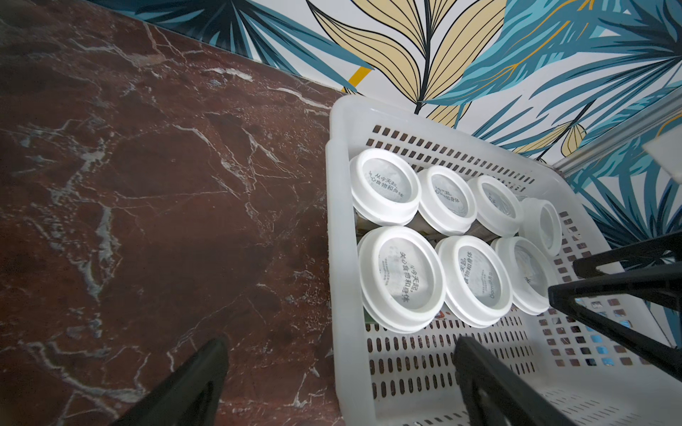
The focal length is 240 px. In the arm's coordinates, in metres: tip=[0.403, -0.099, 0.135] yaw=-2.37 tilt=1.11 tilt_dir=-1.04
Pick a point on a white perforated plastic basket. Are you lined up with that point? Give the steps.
White perforated plastic basket: at (396, 386)
Where the gripper would land, going straight down: (274, 364)
Error right in the picture ≈ 0.106 m
Error up in the picture ≈ -0.014 m
Picture right, in the arm's axes = (cos(yaw), sin(yaw)) = (cos(-2.37), sin(-2.37)) = (-0.717, -0.697)
Picture up, in the arm's axes = (-sin(yaw), cos(yaw)) = (0.697, -0.717)
Move = error right × picture right + error up × picture up = 0.106 × (-0.717, -0.697) + (-0.014) × (0.697, -0.717) = (-0.086, -0.064) m
New position = tip + move = (0.403, -0.099) + (-0.086, -0.064) = (0.317, -0.163) m
Length of the move = √((-0.086)² + (-0.064)²) = 0.107 m
Lined up (within 0.02 m)? 0.107 ≥ 0.02, so no
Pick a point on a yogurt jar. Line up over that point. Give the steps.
Yogurt jar: at (401, 268)
Where the gripper would land, going straight down: (274, 364)
Error right in the picture ≈ 0.070 m
Error up in the picture ≈ 0.056 m
Picture right, in the arm's axes = (cos(yaw), sin(yaw)) = (cos(-2.37), sin(-2.37)) = (-0.717, -0.697)
Picture up, in the arm's axes = (-sin(yaw), cos(yaw)) = (0.697, -0.717)
Move = error right × picture right + error up × picture up = 0.070 × (-0.717, -0.697) + 0.056 × (0.697, -0.717) = (-0.011, -0.089) m
New position = tip + move = (0.403, -0.099) + (-0.011, -0.089) = (0.392, -0.188) m
Length of the move = √((-0.011)² + (-0.089)²) = 0.090 m
Lined up to begin with (within 0.02 m)? 0.090 ≥ 0.02, so no
